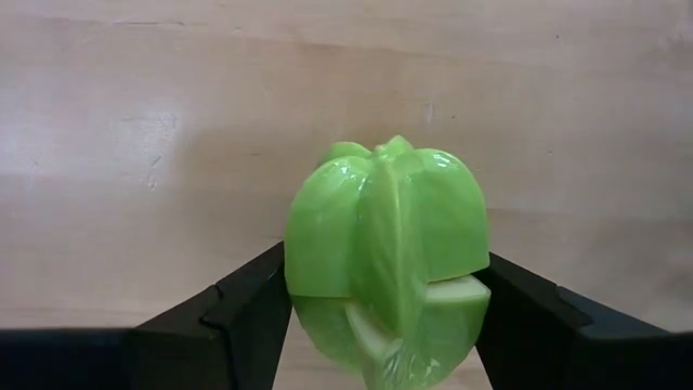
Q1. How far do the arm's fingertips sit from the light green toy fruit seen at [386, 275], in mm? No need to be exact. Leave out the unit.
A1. 33

